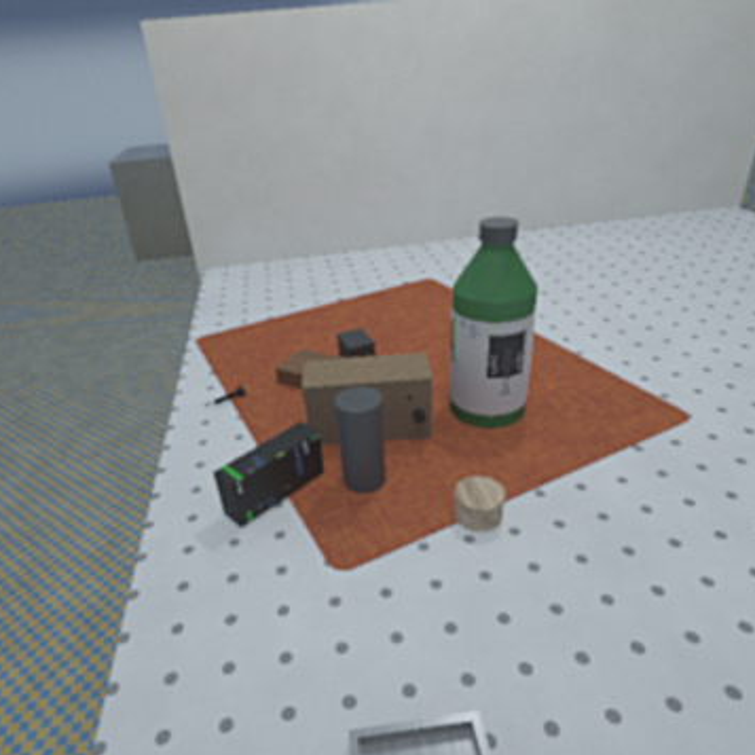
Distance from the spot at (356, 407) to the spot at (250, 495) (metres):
0.101 m
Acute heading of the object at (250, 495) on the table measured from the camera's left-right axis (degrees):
47 degrees
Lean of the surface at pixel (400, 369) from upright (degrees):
89 degrees
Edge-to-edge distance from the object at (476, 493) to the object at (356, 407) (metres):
0.060 m
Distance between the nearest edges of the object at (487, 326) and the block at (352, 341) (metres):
0.104 m
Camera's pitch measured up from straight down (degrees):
60 degrees
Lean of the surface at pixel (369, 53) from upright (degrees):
0 degrees
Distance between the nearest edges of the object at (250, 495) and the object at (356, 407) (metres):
0.017 m
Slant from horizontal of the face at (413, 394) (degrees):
90 degrees
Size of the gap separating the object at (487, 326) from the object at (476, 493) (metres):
0.092 m
